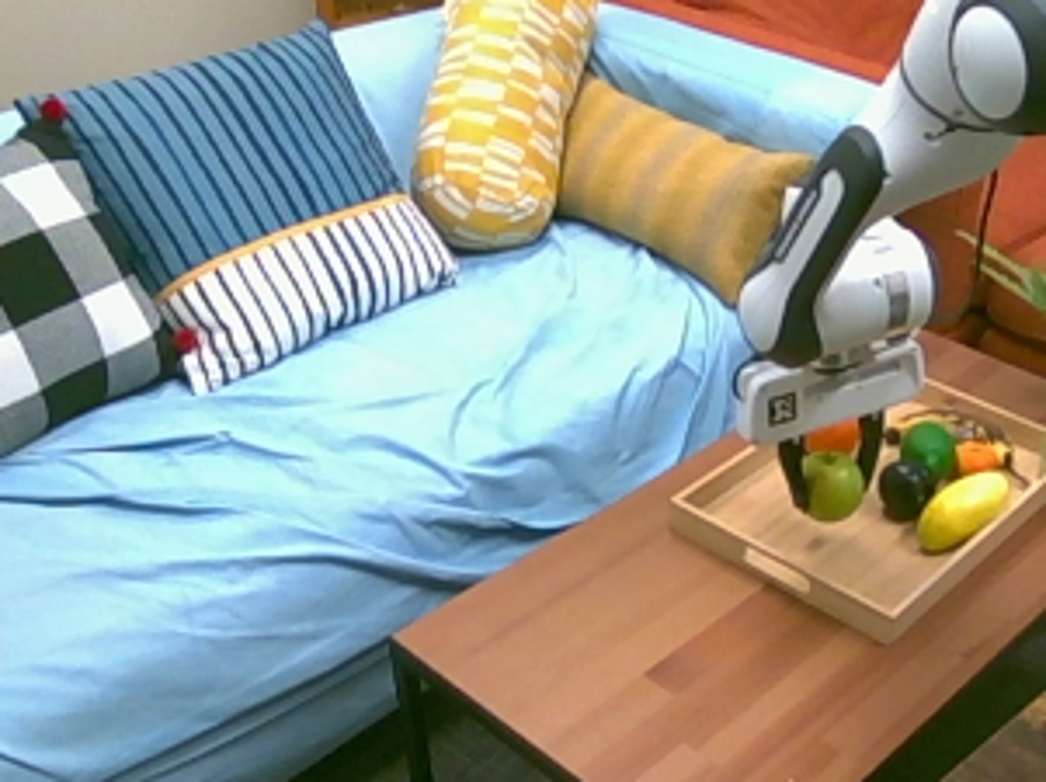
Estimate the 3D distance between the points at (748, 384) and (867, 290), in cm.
19.1
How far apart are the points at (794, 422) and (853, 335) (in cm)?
18.6
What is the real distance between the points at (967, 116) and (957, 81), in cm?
2.8
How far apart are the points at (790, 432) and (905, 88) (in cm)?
42.6
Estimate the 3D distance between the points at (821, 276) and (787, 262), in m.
0.041
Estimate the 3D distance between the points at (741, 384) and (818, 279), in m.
0.230
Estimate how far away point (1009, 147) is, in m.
1.013
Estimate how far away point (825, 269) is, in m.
1.101
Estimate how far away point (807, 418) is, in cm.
135.7
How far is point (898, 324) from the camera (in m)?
1.203
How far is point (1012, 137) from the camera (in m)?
1.000
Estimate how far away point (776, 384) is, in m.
1.323
